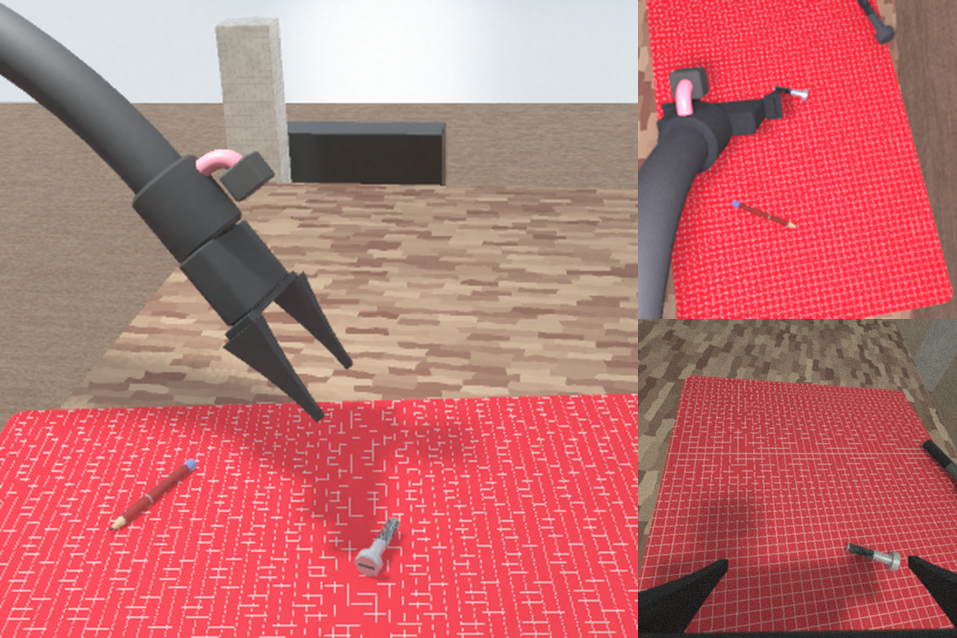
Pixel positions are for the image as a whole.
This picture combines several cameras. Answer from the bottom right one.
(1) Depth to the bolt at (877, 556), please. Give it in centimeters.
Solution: 24.3
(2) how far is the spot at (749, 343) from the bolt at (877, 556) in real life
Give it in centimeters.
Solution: 45.4
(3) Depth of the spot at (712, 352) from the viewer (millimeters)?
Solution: 456
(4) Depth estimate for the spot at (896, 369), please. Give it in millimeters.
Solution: 522
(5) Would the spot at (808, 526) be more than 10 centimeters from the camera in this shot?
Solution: yes
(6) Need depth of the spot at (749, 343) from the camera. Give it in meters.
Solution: 0.497
